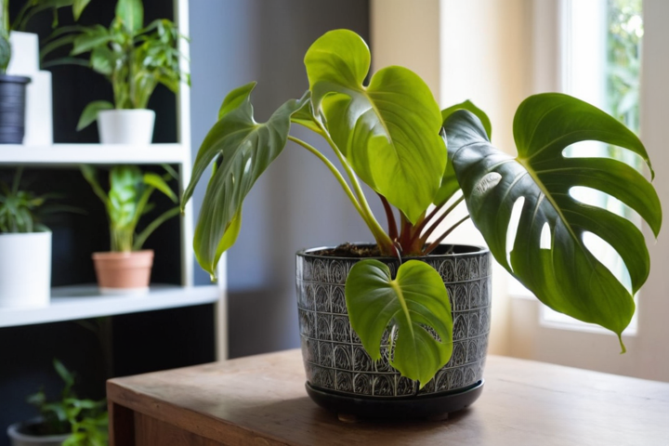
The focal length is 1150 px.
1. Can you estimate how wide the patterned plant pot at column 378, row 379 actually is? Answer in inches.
It's about 6.7 inches across.
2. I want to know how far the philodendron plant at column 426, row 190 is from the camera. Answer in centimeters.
About 109.8 centimeters.
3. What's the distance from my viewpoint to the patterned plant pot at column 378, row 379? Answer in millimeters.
1212 millimeters.
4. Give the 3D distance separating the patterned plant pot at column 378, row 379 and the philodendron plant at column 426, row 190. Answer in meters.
Roughly 0.230 meters in a straight line.
